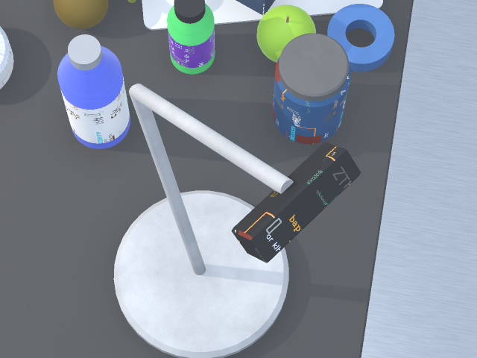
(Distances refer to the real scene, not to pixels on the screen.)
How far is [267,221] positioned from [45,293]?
18.99 inches

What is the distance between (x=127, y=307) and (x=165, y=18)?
1.046 ft

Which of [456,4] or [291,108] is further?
[456,4]

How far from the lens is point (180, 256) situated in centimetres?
128.7

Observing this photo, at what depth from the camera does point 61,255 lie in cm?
130.5

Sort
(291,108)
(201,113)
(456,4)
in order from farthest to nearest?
(456,4)
(201,113)
(291,108)

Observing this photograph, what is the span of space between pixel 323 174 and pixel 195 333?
16.63 inches

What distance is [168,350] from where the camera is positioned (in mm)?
1258

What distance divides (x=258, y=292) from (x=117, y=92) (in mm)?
234

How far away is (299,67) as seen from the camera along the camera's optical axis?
4.098 feet

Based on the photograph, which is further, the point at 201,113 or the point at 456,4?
the point at 456,4

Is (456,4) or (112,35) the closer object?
(112,35)

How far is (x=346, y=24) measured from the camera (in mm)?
1376

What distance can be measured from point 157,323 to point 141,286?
40 mm

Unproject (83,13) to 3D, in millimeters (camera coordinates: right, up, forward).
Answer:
(-158, 167, 1350)

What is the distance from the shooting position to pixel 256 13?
139.9 cm

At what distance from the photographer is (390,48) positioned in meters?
1.370

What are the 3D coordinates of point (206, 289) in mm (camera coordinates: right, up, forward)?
(-30, -105, 1275)

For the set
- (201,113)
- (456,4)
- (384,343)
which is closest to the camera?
(201,113)

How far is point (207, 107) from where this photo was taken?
1363 mm

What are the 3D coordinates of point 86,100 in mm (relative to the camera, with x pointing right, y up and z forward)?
(-141, 73, 1237)

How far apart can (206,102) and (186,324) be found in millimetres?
240

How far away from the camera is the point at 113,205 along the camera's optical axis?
4.344 ft
